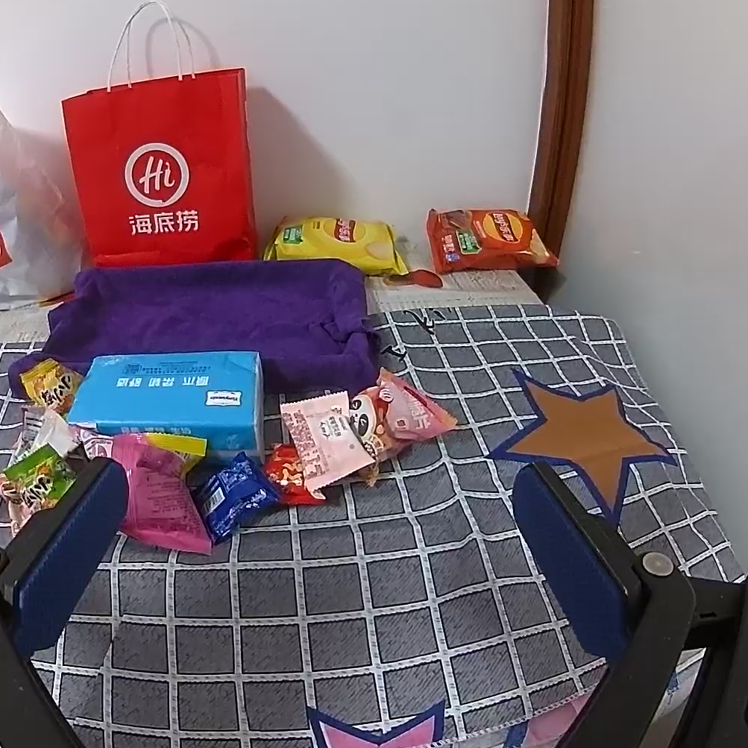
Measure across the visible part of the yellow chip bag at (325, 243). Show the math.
True size ≈ 16.9 cm
Endpoints: (273, 239), (397, 250)
Size in pixels = √((397 − 273)² + (250 − 239)²) = 124 px
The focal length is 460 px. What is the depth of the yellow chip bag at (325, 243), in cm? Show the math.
Distance = focal length × true size ÷ size in pixels = 460 × 16.9 ÷ 124 = 62.7 cm
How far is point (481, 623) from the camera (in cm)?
23.4
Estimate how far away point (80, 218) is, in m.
0.589
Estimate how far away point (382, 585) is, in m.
0.267
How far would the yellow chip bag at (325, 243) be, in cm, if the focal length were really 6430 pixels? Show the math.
Distance = focal length × true size ÷ size in pixels = 6430 × 16.9 ÷ 124 = 876.3 cm
